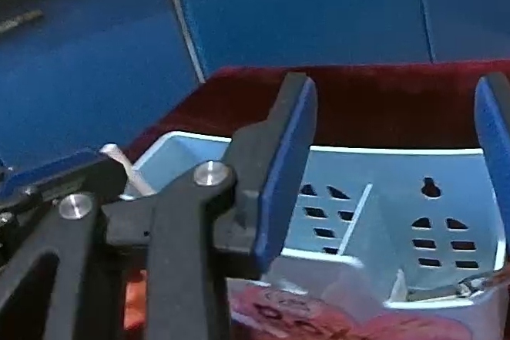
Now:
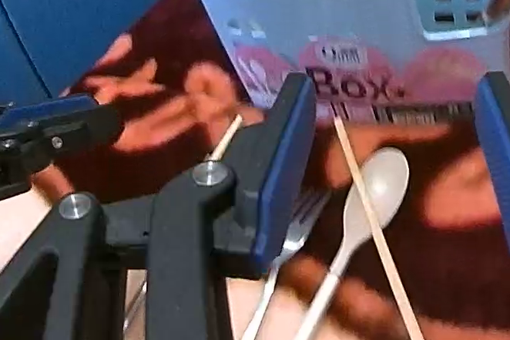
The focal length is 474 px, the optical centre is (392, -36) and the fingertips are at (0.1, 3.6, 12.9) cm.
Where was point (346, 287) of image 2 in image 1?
out of view
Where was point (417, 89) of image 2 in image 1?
[383, 339]
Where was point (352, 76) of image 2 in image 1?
[304, 320]
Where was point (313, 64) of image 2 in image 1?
[257, 302]
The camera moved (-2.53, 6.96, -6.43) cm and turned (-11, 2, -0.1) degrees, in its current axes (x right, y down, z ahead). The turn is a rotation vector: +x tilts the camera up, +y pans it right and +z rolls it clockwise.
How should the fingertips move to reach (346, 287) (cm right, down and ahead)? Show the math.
Match in image 1: out of view, so can't triangulate
Depth by eye ≈ 18.2 cm
Right of the camera ≈ -2.2 cm
Down from the camera ≈ 15.0 cm
Offset = (right, down, depth) - fingertips = (-2.2, 15.0, 18.2) - (0.1, 3.6, 12.9) = (-2.3, 11.4, 5.3) cm
Between the fingers? no
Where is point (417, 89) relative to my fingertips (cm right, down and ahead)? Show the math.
Match in image 1: (383, 339)
Lens distortion: too large to triangulate
Depth by eye ≈ 26.9 cm
Right of the camera ≈ 1.4 cm
Down from the camera ≈ 7.3 cm
Offset = (right, down, depth) - fingertips = (1.4, 7.3, 26.9) - (0.1, 3.6, 12.9) = (1.3, 3.7, 14.0) cm
Between the fingers? no
